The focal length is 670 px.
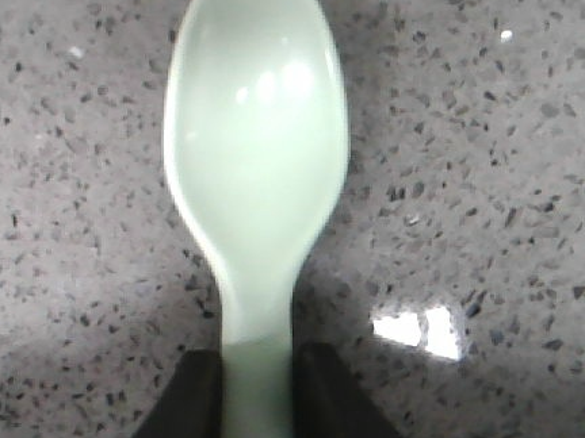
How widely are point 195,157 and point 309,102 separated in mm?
21

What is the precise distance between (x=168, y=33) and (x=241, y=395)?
0.064 metres

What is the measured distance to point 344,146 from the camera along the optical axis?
11.0 centimetres

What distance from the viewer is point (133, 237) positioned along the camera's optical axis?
0.120m

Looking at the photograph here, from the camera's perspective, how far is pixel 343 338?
122mm

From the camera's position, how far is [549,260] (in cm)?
12.3

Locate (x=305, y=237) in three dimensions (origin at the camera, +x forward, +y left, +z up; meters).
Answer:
(0.111, -0.002, -0.003)

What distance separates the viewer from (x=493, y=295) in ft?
0.400

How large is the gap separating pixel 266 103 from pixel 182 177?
0.061 feet

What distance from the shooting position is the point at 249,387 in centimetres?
10.9

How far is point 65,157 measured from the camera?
11.9cm

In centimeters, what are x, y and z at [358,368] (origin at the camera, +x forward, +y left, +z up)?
(12.3, -1.2, -2.7)

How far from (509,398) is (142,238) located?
72 mm

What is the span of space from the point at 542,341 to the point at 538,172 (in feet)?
0.099

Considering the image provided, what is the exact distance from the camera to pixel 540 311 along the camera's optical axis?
0.123 meters

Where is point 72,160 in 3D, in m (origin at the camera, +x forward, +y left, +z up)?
(0.119, 0.039, 0.011)

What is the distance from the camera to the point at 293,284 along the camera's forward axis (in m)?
0.113

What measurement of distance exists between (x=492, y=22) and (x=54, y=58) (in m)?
0.076
